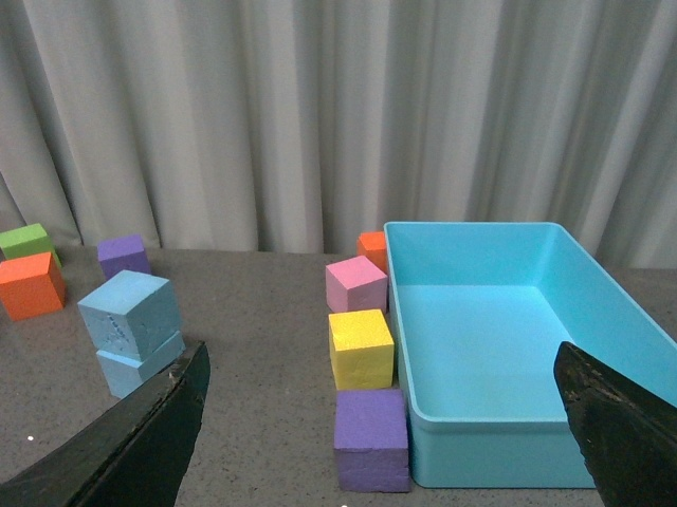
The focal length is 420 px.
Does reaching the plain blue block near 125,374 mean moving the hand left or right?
left
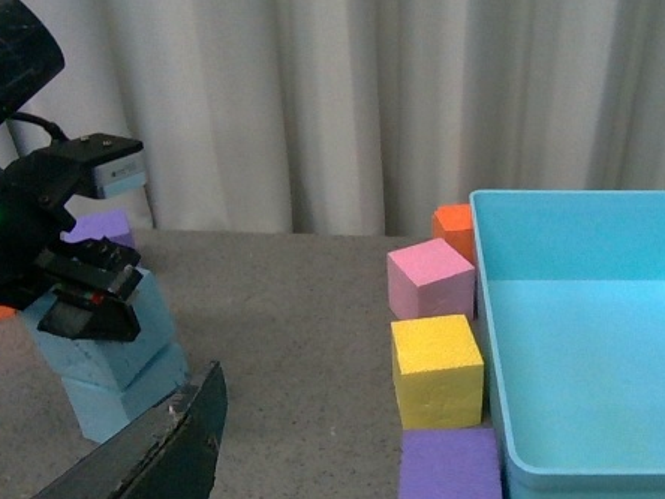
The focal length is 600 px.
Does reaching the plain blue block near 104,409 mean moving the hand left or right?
left
